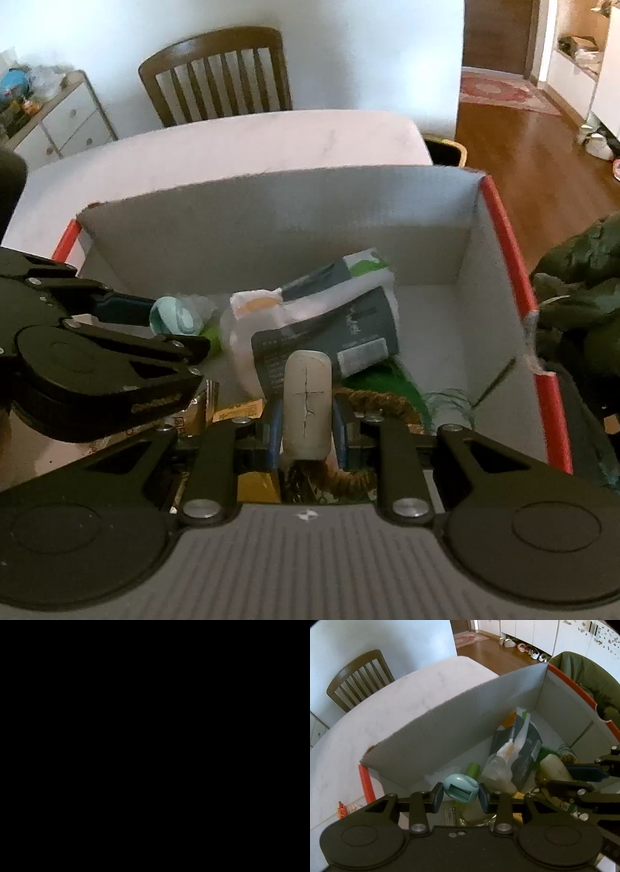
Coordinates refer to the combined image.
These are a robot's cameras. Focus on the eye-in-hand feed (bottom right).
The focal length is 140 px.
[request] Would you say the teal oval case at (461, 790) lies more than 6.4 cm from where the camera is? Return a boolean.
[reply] true
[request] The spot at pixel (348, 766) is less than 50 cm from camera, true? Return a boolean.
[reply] true
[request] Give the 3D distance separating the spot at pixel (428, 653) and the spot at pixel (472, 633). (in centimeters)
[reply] 184 cm
